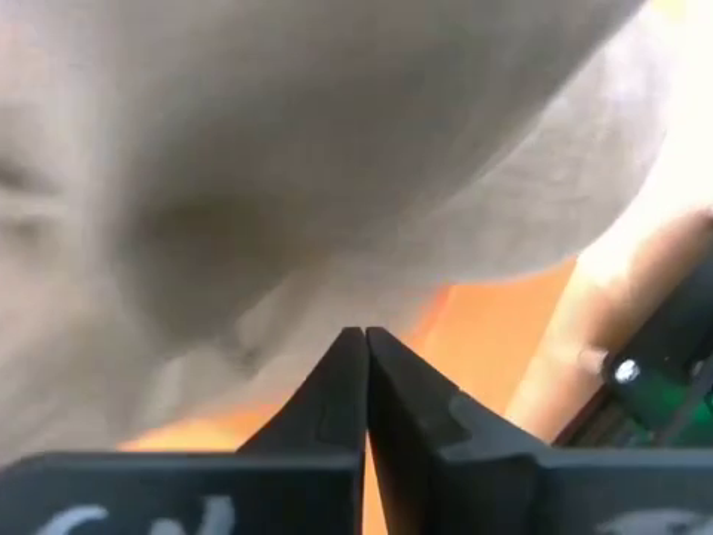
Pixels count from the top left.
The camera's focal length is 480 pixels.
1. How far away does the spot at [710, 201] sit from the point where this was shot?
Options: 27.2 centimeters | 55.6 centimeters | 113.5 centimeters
27.2 centimeters
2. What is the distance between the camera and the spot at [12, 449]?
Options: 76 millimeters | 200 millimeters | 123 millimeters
200 millimeters
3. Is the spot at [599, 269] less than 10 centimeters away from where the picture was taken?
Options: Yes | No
No
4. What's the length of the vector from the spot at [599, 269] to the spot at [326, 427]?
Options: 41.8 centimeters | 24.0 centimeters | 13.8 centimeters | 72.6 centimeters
24.0 centimeters
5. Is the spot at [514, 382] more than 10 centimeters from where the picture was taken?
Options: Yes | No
Yes
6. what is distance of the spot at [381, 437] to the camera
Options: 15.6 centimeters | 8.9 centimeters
8.9 centimeters
